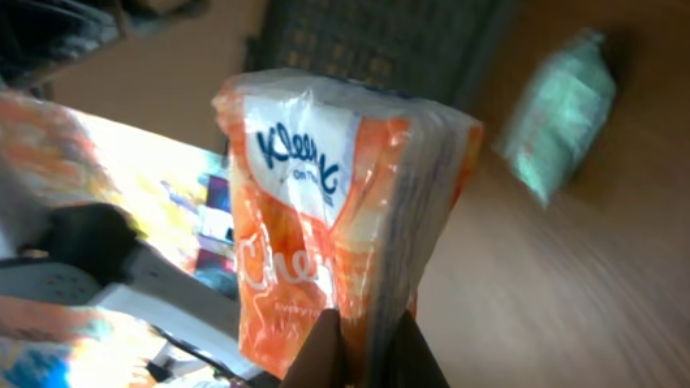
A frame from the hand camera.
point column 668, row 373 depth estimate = 21.4 centimeters
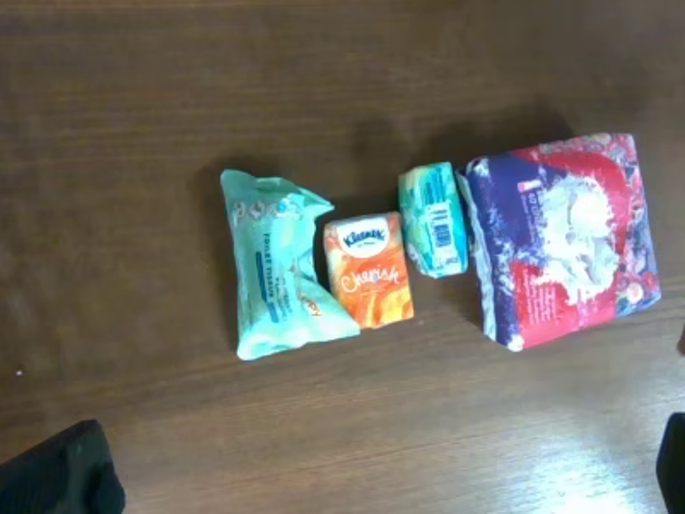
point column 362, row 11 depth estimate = 40.1 centimeters
